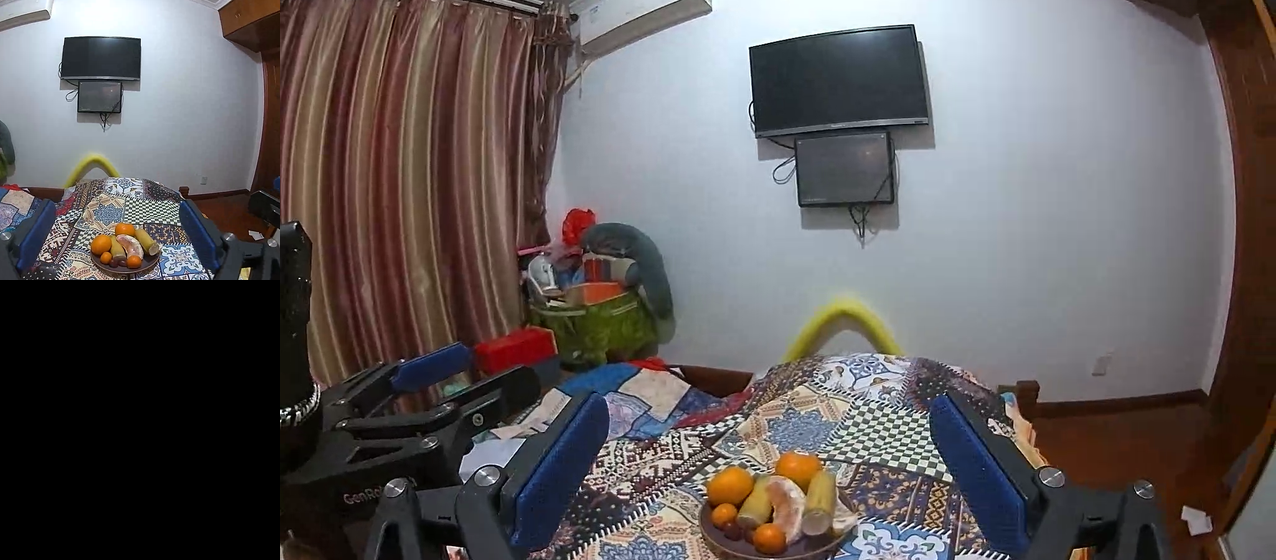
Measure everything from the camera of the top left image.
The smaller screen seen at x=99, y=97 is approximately 386 millimeters in width.
